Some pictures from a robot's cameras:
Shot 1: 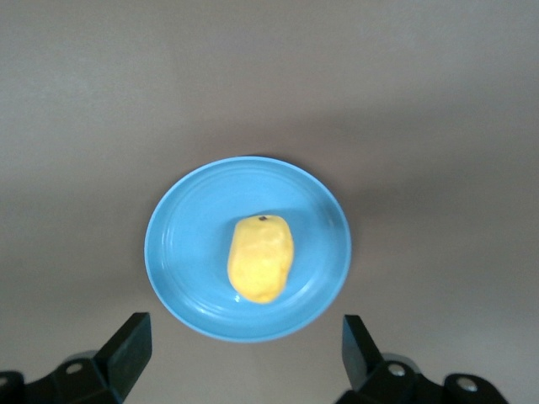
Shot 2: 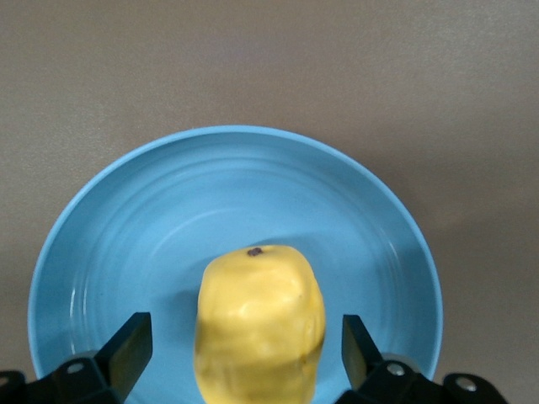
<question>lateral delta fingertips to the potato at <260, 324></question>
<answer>0.6 cm to the right</answer>
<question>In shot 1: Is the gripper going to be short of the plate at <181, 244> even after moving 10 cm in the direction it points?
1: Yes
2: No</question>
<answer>1: Yes</answer>
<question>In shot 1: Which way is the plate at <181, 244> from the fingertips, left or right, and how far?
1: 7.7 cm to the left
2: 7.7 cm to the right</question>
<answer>1: 7.7 cm to the left</answer>
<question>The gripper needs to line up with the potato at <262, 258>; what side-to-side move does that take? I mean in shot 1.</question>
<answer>0.4 cm to the right</answer>
